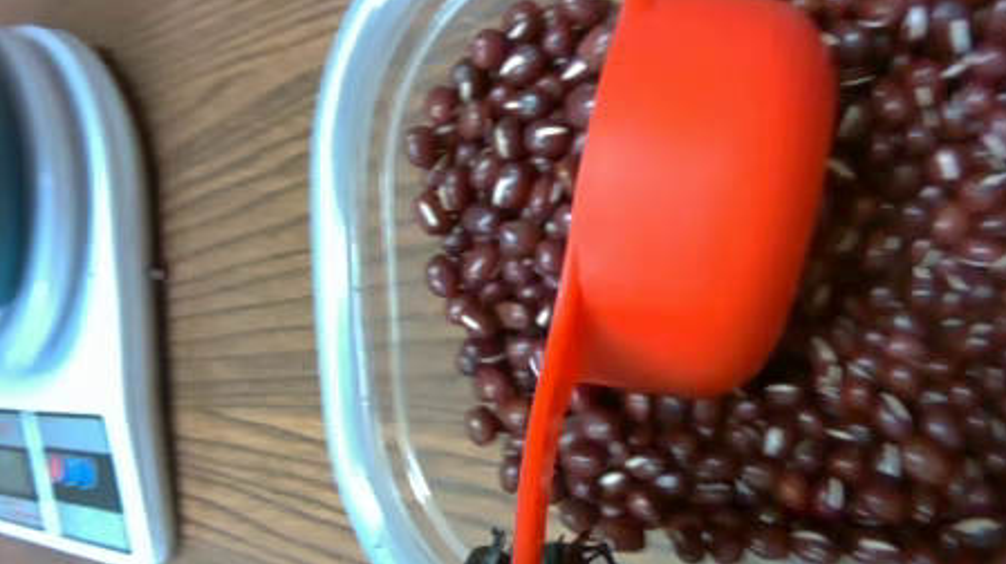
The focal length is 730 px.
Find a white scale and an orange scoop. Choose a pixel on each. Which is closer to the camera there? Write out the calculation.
White scale: at (57, 361), depth ≈ 28.3 cm
Orange scoop: at (711, 130), depth ≈ 8.9 cm
Depths: 8.9 < 28.3
Closer to the camera: orange scoop
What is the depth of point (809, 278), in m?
0.12
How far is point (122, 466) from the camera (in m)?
0.27
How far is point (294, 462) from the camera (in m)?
0.24
